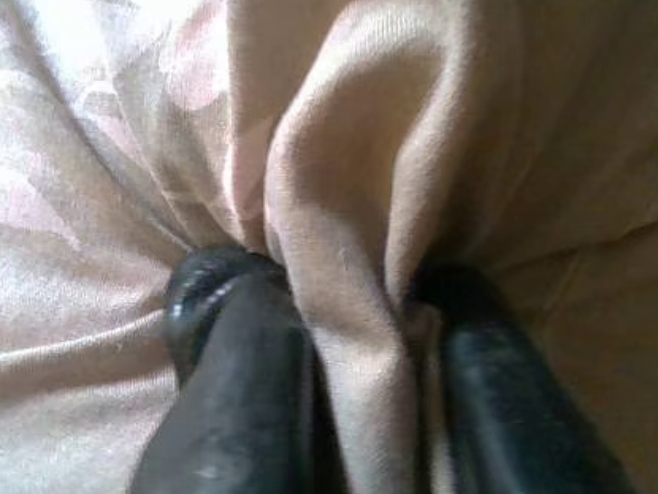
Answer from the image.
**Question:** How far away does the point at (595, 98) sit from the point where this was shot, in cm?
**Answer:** 8.5 centimeters

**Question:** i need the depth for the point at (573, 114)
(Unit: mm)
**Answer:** 85 millimeters

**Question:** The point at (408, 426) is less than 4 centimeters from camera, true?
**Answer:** no

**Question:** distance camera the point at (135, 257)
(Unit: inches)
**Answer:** 3.7 inches

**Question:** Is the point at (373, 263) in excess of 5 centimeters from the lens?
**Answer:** yes

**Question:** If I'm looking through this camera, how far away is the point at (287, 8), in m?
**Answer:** 0.074 meters

